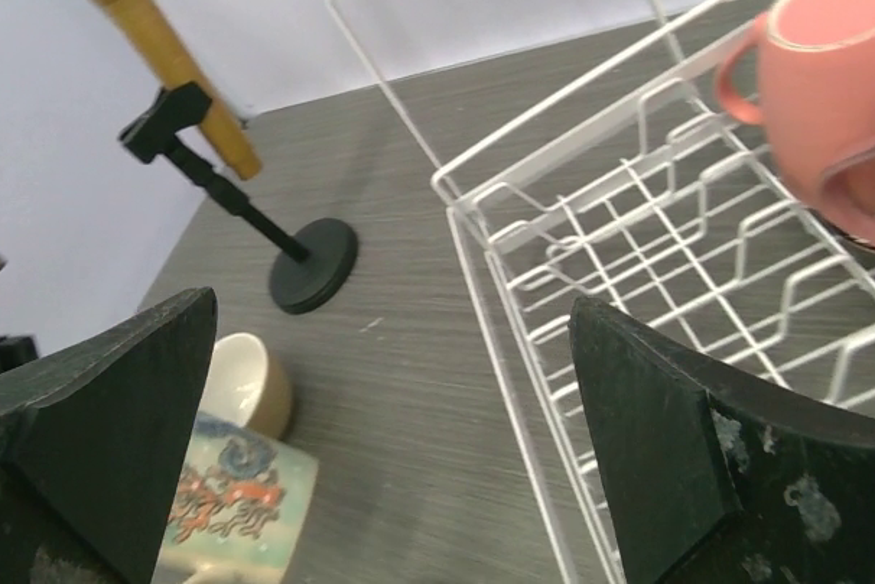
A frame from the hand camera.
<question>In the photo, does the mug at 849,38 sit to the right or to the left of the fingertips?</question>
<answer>right</answer>
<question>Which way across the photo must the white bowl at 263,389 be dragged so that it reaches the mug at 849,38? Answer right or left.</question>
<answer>right</answer>
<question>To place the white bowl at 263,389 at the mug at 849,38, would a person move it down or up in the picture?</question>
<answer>up</answer>
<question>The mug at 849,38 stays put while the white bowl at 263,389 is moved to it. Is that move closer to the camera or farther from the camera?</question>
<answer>closer</answer>
